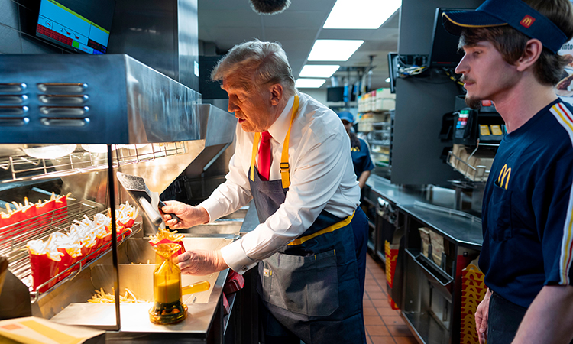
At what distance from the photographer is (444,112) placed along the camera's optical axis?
3.26 m

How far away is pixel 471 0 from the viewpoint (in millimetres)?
3131

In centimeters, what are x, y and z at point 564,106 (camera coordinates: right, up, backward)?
(77, 18, -93)

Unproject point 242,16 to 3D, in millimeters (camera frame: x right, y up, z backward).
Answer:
(-580, 2053, -4473)

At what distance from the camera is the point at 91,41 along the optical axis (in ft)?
5.52

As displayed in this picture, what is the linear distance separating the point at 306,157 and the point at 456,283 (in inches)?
60.4

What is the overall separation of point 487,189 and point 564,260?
43cm

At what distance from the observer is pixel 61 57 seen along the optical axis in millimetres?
669

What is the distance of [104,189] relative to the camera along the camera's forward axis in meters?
1.35

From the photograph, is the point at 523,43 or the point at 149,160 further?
the point at 149,160

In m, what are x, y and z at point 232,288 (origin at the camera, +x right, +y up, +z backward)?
(-0.21, -0.45, -1.32)

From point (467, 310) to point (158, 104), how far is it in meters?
2.20

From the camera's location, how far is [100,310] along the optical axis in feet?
3.15

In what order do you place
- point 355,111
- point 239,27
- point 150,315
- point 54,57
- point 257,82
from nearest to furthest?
point 54,57, point 150,315, point 257,82, point 239,27, point 355,111

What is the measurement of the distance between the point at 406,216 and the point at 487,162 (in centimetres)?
80

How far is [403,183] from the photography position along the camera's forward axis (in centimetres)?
337

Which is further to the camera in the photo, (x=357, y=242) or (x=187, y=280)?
(x=357, y=242)

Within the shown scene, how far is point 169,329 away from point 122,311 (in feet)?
0.61

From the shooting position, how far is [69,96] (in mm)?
673

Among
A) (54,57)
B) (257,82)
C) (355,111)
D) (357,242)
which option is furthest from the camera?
(355,111)

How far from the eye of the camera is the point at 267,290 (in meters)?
1.48

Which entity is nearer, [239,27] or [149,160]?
[149,160]

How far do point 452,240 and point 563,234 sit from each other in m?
1.49
